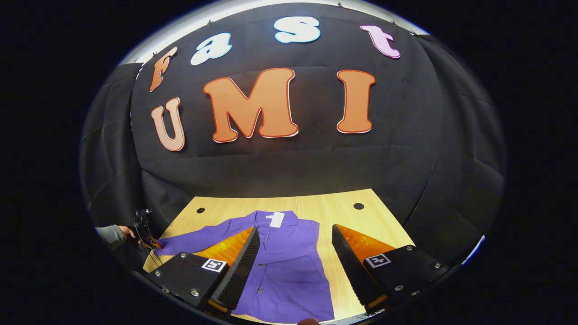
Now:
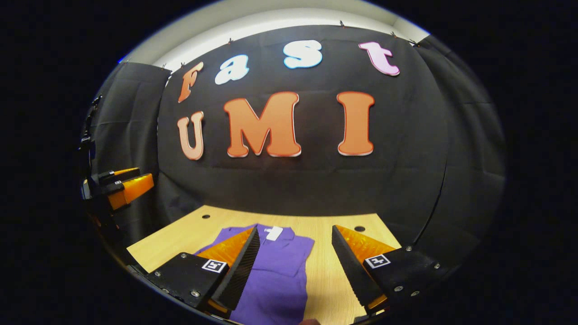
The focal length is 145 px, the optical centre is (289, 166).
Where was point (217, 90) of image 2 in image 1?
[194, 71]
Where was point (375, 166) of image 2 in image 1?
[373, 144]
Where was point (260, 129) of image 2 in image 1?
[250, 110]
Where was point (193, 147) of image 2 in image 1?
[172, 137]
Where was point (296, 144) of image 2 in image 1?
[293, 123]
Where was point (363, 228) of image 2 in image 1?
[361, 205]
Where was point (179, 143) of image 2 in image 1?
[157, 135]
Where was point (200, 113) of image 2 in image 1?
[176, 100]
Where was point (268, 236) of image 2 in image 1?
[272, 223]
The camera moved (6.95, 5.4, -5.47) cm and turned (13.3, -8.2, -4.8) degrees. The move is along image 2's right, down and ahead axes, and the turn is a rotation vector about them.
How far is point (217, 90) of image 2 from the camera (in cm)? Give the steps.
Match in image 1: (194, 71)
Lens distortion: too large to triangulate
Estimated depth ≈ 59.4 cm
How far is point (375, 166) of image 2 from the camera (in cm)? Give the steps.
Match in image 1: (373, 144)
Lens distortion: too large to triangulate
Estimated depth ≈ 58.6 cm
